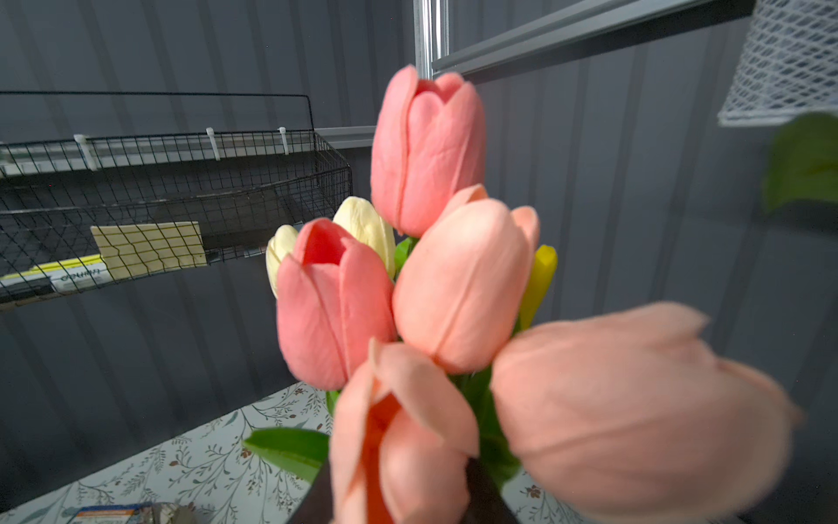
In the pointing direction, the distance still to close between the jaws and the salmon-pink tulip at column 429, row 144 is 1.9 centimetres.
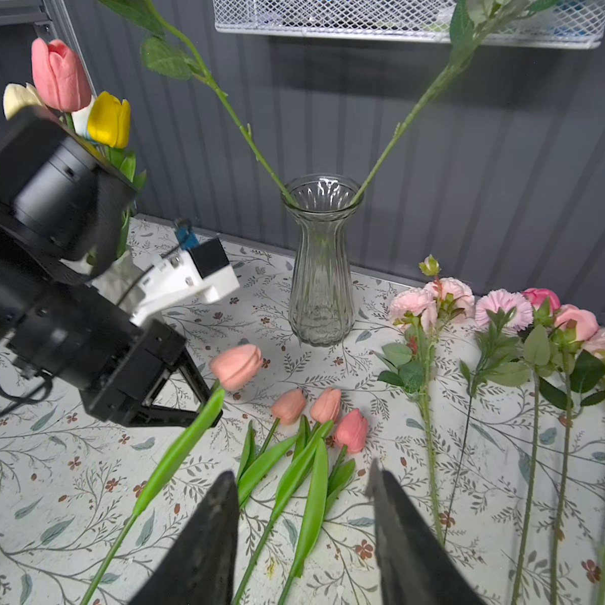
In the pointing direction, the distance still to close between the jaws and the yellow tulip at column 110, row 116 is 27.7 centimetres.
